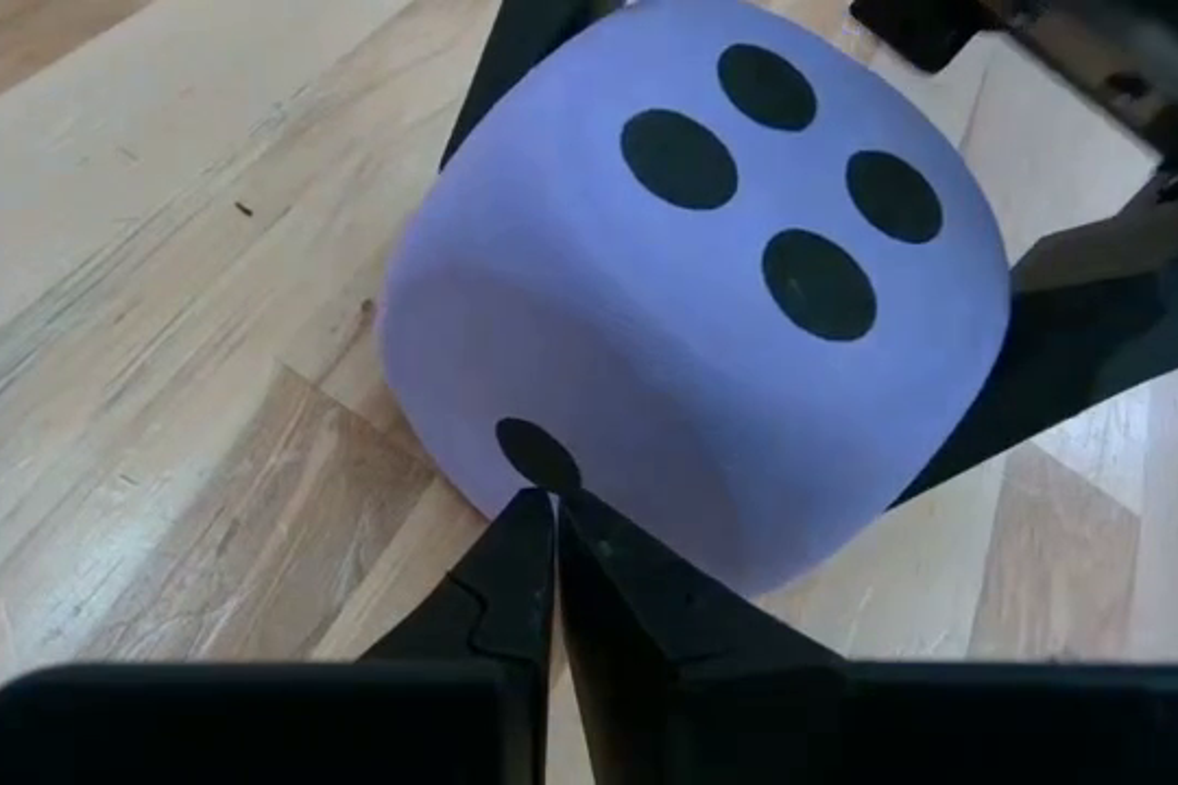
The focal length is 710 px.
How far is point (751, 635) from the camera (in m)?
0.062
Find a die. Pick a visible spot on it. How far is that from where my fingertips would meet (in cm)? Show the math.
Where the fingertips would meet: at (563, 522), depth ~ 11.0 cm
Die: at (694, 319), depth ~ 8.7 cm
Ahead = object depth - fingertip depth = 8.7 - 11.0 = -2.3 cm
Right of the fingertips ~ 1.4 cm
Down from the fingertips ~ -2.9 cm
Total distance = sqrt(ahead**2 + right**2 + down**2) = sqrt((-2.3)**2 + 1.4**2 + (-2.9)**2) = 4.0 cm
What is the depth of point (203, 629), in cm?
12.8
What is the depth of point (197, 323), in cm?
15.1
